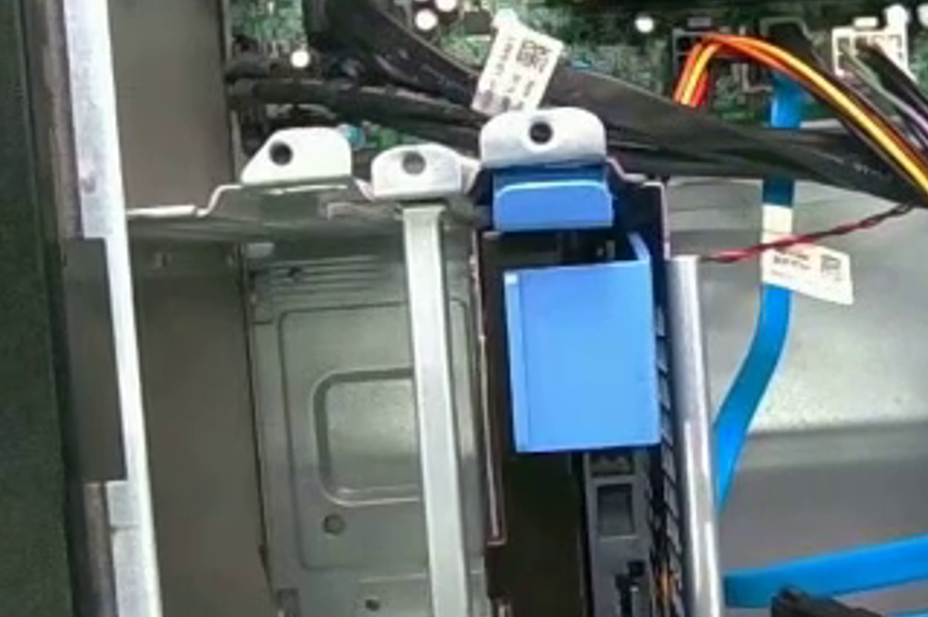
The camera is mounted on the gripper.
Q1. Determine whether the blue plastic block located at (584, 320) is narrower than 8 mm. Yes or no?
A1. no

